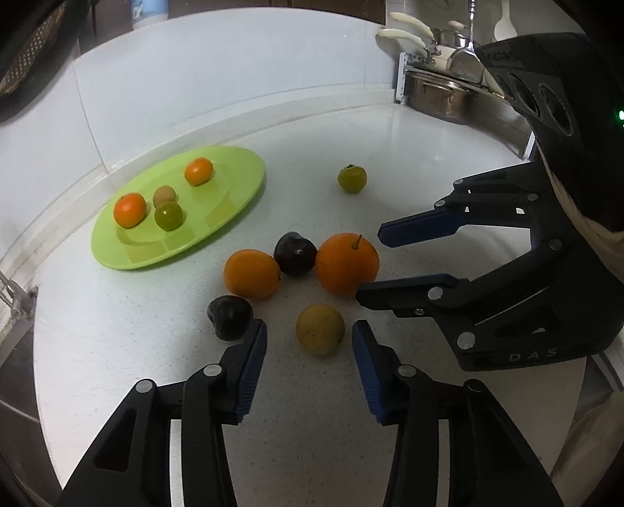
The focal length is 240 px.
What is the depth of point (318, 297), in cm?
15.9
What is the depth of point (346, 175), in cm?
22.1
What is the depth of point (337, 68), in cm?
39.6
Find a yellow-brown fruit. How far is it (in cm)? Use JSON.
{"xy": [320, 330], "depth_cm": 12.2}
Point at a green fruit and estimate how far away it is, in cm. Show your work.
Location: (352, 179)
Opposite edges: (343, 168), (362, 189)
Apparent size = sqrt((362 - 343)**2 + (189 - 168)**2) = 28 px
Actual size ~ 2.8 cm
Distance from the camera = focal length * actual size / apparent size = 240 * 2.8 / 28 = 24.0 cm
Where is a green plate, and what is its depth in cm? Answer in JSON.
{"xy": [234, 179], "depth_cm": 24.4}
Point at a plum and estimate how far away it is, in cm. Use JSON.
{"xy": [229, 318], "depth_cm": 12.7}
